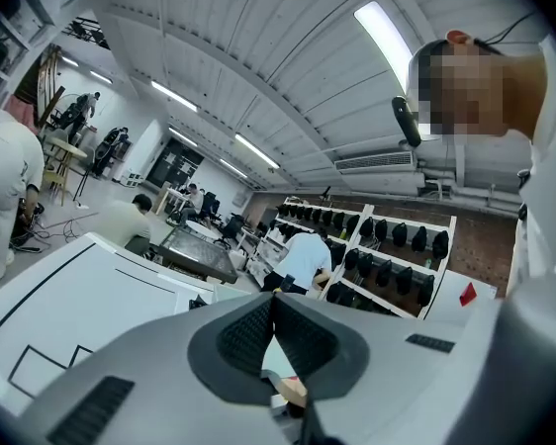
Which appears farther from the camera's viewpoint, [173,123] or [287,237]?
[173,123]

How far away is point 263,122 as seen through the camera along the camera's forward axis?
269.0 centimetres

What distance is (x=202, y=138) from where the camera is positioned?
4153 millimetres

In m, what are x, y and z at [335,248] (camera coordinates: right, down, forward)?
(0.735, 0.333, 1.829)

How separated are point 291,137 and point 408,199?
237.3cm

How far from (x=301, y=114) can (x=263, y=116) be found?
84.9 centimetres

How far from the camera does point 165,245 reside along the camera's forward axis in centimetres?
86.2

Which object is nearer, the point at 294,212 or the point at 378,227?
the point at 378,227

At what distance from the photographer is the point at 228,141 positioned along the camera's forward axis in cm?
402.2

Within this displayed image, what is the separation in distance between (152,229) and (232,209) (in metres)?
2.566

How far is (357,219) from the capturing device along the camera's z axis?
181.9 centimetres

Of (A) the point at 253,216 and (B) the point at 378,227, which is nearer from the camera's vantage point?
(B) the point at 378,227

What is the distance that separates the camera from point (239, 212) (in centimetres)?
481.2

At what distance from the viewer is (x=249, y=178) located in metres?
4.629

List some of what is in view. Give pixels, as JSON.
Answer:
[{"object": "dark slotted grille", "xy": [89, 416]}]

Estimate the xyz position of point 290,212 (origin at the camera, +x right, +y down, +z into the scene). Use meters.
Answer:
(0.255, -0.214, 3.057)

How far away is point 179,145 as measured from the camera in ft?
13.319

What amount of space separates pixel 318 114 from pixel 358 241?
190.7cm
